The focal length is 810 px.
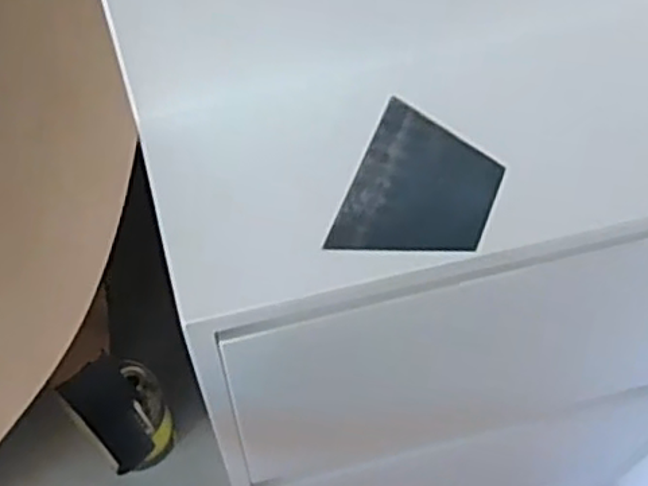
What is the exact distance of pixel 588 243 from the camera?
1.851 feet

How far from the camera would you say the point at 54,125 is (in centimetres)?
124.8

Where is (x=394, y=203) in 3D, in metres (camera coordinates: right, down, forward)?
(0.049, -0.026, 0.597)

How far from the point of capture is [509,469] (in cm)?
137.8

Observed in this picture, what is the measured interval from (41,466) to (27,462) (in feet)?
0.09

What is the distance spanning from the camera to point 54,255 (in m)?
1.20

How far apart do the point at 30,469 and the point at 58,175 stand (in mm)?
597

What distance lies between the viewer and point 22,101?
51.78 inches

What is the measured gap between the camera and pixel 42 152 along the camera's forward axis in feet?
4.16

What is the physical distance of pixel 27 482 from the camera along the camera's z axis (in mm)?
1460

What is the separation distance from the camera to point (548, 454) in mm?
1391

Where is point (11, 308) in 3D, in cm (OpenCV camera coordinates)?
(-49.9, 10.5, 126.0)

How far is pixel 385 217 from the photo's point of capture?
0.59 meters

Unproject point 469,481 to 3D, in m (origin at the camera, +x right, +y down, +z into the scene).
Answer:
(0.246, 0.407, 1.362)

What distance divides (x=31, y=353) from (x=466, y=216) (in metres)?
0.81
